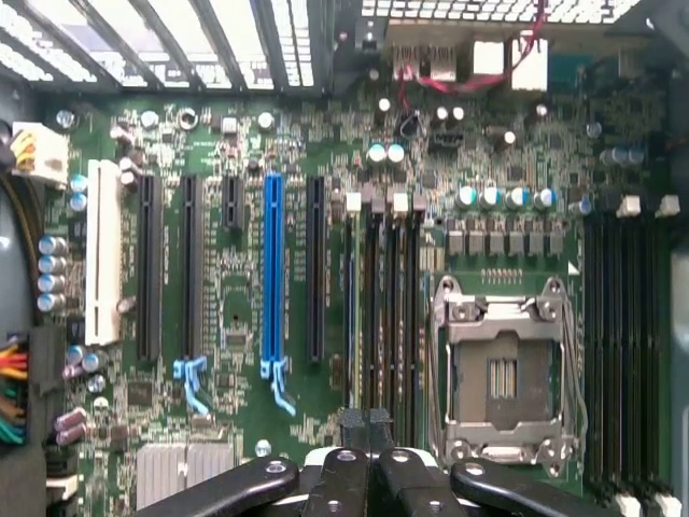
* **depth diff the surface at (151, 292) - the surface at (27, 36):** 0.044 metres
* **measured distance the CPU socket located at (500, 372) to the surface at (213, 411):** 0.148 metres
* **distance from camera to the CPU socket located at (500, 372):** 0.218 metres
* **camera range to the surface at (339, 97):** 0.220 metres
* **the surface at (206, 285) distance from viewpoint:** 0.215 metres
* **depth at the surface at (285, 312):** 0.216 metres
* **the surface at (213, 411) z-depth:** 0.214 metres
